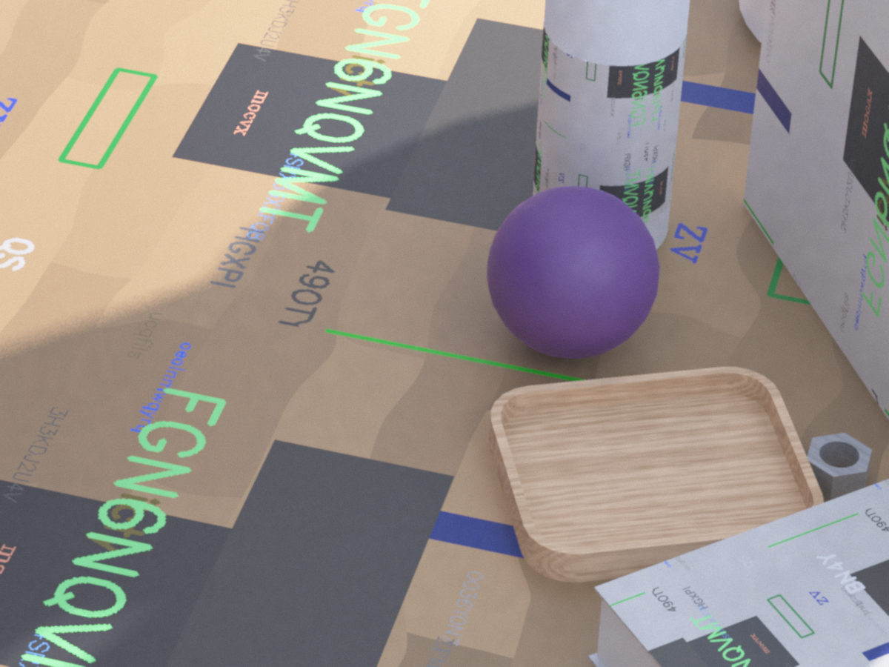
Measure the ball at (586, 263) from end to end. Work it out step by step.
True span ~ 5.6 cm
Edges: (499, 316), (646, 228)
Span in pixels = sqrt((646 - 499)**2 + (316 - 228)**2) = 171 px
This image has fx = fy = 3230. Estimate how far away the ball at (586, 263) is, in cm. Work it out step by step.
Distance = focal length * true span / span in pixels = 3230 * 5.6 / 171 = 105.8 cm
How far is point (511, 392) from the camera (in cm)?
103.9
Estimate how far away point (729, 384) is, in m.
1.053
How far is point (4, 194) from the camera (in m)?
1.132
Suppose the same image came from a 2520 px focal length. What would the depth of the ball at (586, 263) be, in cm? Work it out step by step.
Distance = focal length * true span / span in pixels = 2520 * 5.6 / 171 = 82.5 cm
